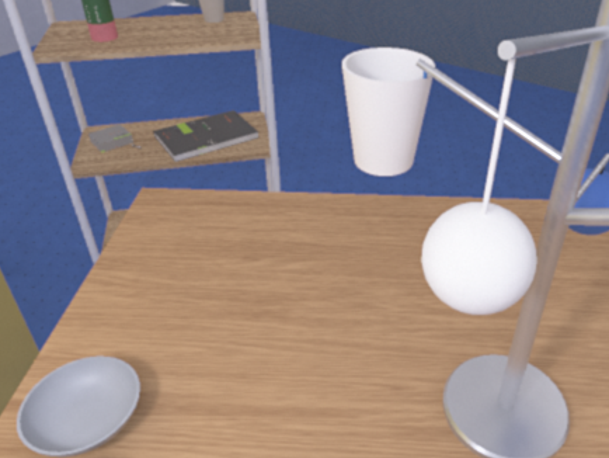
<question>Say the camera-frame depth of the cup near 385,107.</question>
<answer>0.483 m.</answer>
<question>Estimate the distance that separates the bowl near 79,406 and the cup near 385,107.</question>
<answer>0.463 m.</answer>
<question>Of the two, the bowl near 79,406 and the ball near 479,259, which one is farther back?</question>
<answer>The bowl.</answer>
